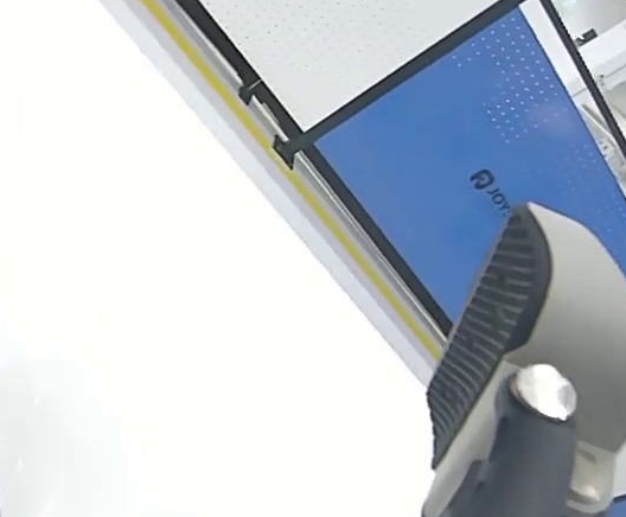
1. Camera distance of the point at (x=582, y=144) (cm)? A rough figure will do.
241 centimeters
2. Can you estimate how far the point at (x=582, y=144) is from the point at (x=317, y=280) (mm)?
2327 millimeters
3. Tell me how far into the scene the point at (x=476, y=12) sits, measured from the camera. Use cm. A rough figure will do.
215 centimeters
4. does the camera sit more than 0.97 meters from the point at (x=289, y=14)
yes
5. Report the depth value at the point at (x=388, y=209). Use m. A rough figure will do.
2.66 meters
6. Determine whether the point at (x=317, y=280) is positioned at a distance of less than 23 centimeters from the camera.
no
